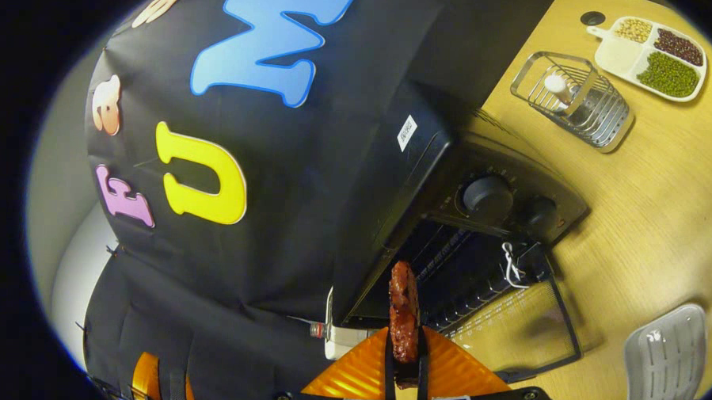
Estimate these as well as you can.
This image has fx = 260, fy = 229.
Depth of point (249,146) from the viewer? Tell me briefly.
Roughly 50.7 cm.
Guess how far the black electric oven at (446,203) is from the lens. Tell me briefly.
Close to 17.1 cm.
How far is point (495,321) from where the picture was taken? Tell me briefly.
23.9 cm from the camera.
Let me know the depth of point (345,128). Tell me briefly.
About 48.0 cm from the camera.
Check which of point (253,359) and point (401,275) is farther from the camera. Answer in a sentence.
My answer is point (253,359).
